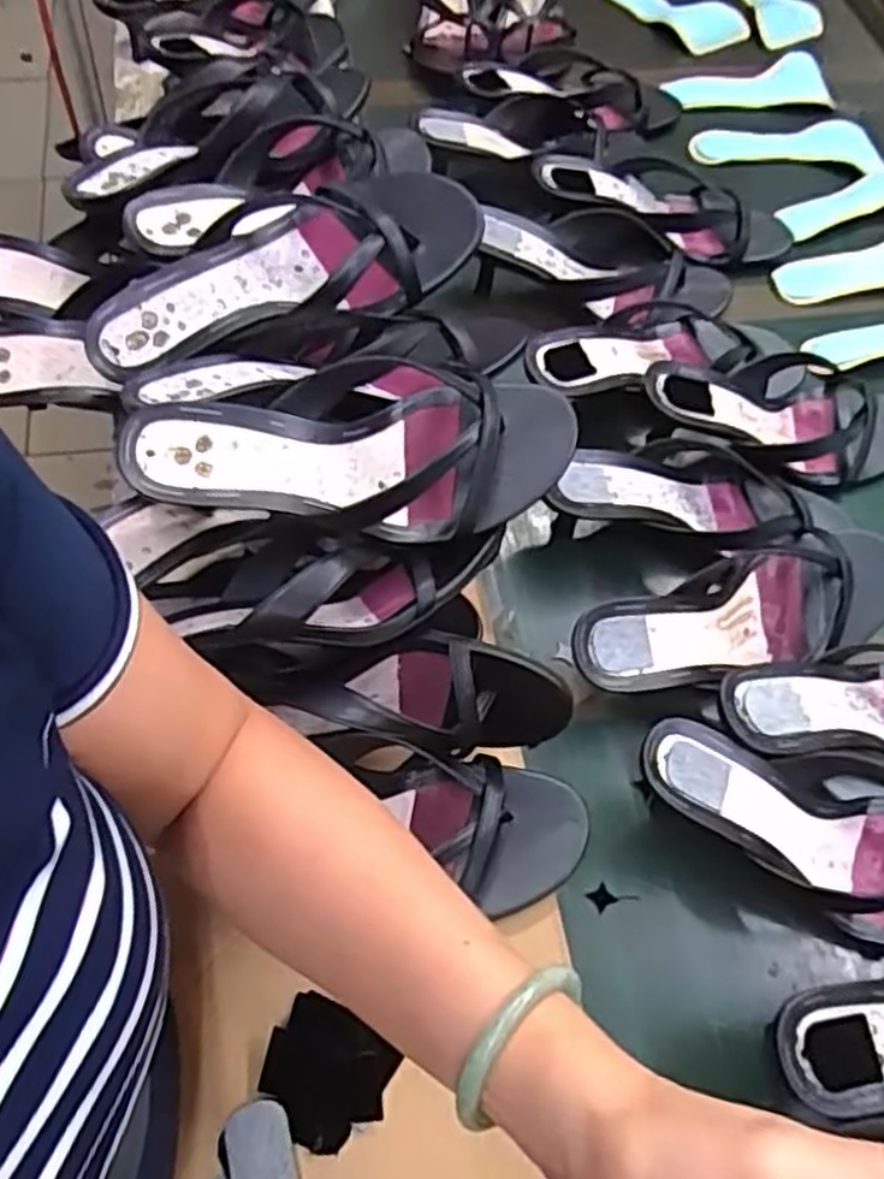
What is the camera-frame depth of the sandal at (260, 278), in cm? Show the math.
Opposite edges: (88, 321), (482, 217)
True span across the line of sight ≈ 23.8 cm
Span in pixels = sqrt((482 - 88)^2 + (321 - 217)^2) = 407 px
Focal length ≈ 870 px
Distance = focal length * true span / span in pixels = 870 * 23.8 / 407 = 50.9 cm
